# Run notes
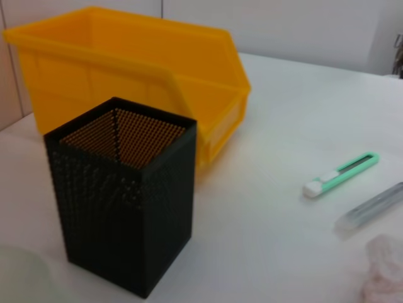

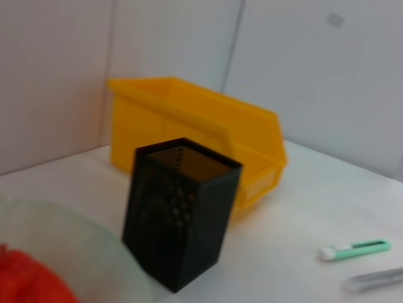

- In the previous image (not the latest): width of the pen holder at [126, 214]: 0.098 metres
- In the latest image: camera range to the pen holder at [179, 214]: 0.310 metres
